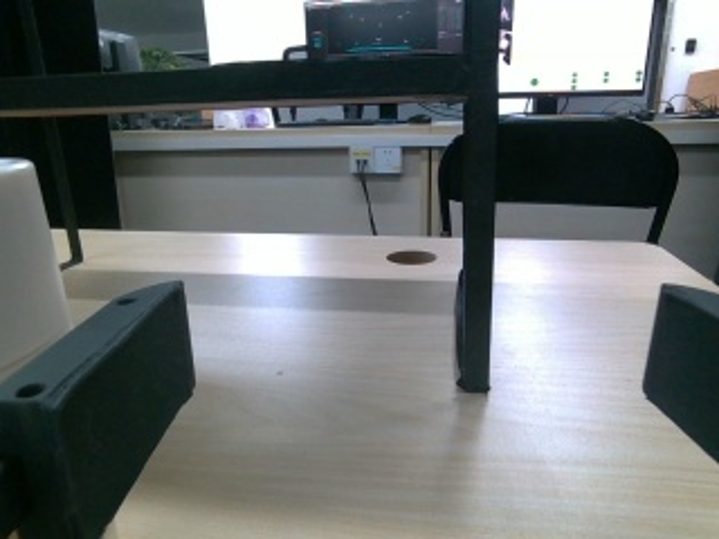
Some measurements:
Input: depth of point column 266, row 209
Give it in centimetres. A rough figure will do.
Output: 178
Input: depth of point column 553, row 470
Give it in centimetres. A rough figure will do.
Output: 24
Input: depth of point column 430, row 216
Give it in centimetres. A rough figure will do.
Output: 168
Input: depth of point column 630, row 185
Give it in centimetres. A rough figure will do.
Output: 91
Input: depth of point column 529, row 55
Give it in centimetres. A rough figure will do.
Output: 171
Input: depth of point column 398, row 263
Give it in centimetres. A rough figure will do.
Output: 57
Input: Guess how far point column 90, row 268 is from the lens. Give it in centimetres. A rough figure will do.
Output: 59
